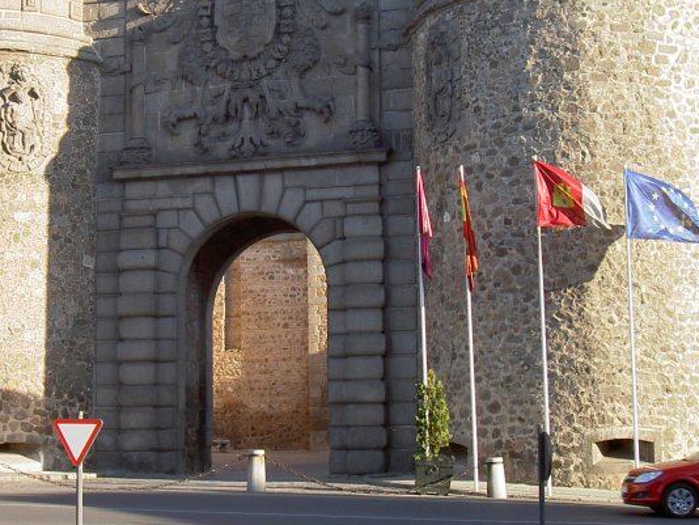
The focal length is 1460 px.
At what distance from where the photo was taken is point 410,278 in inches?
1098

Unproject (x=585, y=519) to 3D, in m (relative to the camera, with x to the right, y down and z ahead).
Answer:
(2.93, 3.19, 18.57)

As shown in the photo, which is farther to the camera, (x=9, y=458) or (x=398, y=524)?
(x=9, y=458)

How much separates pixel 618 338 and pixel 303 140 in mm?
7758

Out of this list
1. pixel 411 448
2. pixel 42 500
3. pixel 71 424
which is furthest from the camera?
pixel 411 448

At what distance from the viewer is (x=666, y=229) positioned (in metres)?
24.4

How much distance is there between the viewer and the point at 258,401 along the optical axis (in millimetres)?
43120

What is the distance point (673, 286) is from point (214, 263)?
34.5ft

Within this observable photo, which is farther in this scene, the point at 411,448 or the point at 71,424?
the point at 411,448

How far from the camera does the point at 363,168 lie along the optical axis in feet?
92.9

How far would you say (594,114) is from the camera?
25.1m

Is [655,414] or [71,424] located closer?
[71,424]

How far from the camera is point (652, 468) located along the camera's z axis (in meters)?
20.1

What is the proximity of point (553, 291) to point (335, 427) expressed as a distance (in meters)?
5.37

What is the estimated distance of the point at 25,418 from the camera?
28.7m

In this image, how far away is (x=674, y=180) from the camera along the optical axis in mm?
25081

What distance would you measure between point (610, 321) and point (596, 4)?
5484 mm

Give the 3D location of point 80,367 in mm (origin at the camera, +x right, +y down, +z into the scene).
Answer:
(-5462, 2130, 29472)

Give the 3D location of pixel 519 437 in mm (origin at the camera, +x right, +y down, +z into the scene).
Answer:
(2854, 2954, 25043)

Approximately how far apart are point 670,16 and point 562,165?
3.29m

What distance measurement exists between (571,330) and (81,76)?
39.2 feet

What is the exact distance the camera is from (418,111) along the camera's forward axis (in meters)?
27.7

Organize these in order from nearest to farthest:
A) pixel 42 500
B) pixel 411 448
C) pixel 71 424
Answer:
1. pixel 71 424
2. pixel 42 500
3. pixel 411 448
